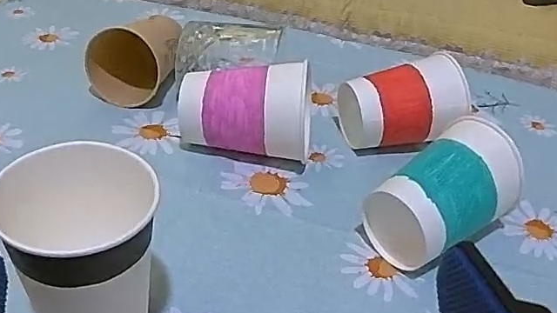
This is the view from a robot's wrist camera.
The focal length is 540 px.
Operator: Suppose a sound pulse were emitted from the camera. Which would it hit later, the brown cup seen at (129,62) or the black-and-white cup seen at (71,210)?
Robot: the brown cup
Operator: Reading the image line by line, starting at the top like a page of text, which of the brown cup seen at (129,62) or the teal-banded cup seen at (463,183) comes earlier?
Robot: the brown cup
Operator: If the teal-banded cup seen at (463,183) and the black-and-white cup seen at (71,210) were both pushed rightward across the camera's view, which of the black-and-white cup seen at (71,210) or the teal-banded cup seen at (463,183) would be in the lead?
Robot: the teal-banded cup
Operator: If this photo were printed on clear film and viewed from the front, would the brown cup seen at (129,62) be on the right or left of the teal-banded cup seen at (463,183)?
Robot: left
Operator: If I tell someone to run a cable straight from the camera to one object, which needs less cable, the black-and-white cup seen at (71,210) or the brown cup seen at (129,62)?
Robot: the black-and-white cup
